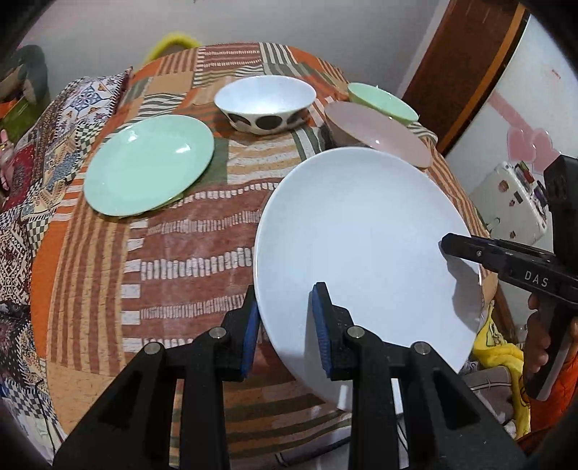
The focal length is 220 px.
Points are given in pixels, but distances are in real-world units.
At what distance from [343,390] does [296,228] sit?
3.88 inches

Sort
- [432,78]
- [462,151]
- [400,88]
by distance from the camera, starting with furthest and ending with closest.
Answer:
[400,88] → [432,78] → [462,151]

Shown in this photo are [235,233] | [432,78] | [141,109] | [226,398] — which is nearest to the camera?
[226,398]

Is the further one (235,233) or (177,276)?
(235,233)

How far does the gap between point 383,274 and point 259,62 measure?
664 millimetres

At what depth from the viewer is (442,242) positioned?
0.16m

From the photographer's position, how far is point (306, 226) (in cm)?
14.1

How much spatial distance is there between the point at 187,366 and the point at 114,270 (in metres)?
0.17

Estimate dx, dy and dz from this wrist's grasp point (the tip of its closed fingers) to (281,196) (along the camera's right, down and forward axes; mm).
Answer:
(-5, -57, 3)

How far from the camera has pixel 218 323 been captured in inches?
6.31

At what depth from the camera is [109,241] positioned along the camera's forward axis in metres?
0.17

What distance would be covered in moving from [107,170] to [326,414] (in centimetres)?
35.7

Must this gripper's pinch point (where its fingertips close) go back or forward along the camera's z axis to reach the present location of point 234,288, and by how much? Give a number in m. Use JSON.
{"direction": "forward", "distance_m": 0.045}

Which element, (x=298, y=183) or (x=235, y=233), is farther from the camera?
(x=235, y=233)

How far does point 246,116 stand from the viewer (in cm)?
24.0

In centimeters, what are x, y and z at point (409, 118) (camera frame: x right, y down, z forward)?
(21.5, -20.7, 31.9)

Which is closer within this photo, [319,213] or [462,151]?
[319,213]

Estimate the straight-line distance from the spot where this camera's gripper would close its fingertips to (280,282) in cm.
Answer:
1.7

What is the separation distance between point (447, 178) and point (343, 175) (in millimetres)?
279

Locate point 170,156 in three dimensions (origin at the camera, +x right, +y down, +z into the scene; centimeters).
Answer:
(-15.5, -10.0, 24.5)

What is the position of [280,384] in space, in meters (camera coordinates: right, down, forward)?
(-0.007, 0.104, 0.128)

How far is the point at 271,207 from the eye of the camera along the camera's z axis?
0.420ft

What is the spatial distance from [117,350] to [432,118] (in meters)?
2.36

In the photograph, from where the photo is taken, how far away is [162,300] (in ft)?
0.53

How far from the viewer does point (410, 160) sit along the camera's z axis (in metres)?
0.27

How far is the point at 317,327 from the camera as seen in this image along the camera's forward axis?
93mm

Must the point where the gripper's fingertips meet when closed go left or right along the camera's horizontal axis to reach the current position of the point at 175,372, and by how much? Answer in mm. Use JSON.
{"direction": "left", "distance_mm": 41}
